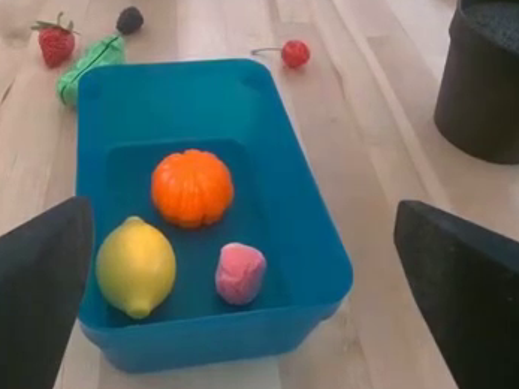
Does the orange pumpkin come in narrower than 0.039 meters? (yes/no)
No.

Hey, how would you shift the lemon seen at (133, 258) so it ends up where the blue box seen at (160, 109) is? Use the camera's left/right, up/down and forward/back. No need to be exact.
Right 0.01 meters, then up 0.09 meters, then forward 0.10 meters.

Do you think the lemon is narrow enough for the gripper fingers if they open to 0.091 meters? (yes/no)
Yes.

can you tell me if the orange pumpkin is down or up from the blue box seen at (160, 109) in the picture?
Down.

